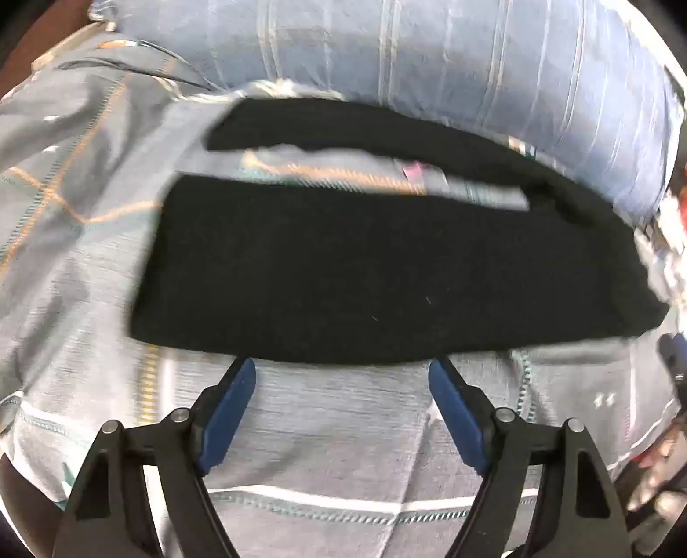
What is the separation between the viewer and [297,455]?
0.374 ft

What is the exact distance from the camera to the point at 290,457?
113mm

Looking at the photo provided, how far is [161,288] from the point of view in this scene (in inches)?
5.05

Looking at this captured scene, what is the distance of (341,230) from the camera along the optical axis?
165 mm

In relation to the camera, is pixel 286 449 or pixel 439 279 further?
pixel 439 279

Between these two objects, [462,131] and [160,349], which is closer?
[160,349]

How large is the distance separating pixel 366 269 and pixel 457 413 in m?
0.095

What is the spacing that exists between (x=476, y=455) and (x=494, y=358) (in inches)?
4.19

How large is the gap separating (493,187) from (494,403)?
0.197 m

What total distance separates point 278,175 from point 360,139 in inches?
3.35

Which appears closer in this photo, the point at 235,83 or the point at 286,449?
the point at 286,449

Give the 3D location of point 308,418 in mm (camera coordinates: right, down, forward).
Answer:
(-18, 70, 123)

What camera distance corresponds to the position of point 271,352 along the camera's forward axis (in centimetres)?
13.1

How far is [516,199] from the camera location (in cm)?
22.6

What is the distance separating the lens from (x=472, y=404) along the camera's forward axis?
0.245 ft

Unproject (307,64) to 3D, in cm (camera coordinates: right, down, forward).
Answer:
(-4.8, -29.0, 27.7)

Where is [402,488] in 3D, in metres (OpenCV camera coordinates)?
(0.033, 0.115, 0.113)

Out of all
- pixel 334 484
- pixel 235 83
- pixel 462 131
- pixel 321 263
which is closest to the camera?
pixel 334 484

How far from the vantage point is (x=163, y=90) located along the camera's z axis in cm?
21.9

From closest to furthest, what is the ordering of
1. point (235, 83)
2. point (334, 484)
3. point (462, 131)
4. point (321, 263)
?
point (334, 484)
point (321, 263)
point (462, 131)
point (235, 83)

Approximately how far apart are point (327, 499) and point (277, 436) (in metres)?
0.044

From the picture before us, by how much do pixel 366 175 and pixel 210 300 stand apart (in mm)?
148

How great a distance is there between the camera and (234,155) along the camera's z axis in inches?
7.99
